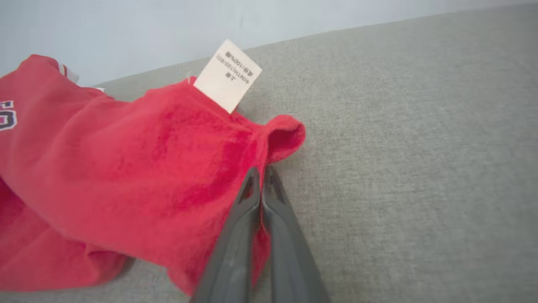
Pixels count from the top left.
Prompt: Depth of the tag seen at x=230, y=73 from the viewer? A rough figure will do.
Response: 126 millimeters

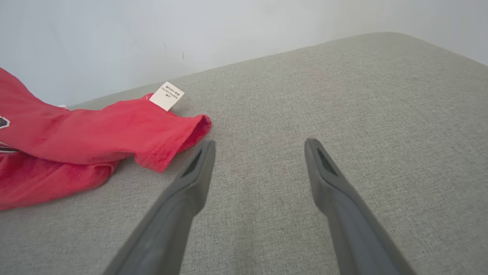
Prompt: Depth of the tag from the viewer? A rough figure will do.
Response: 258 millimeters

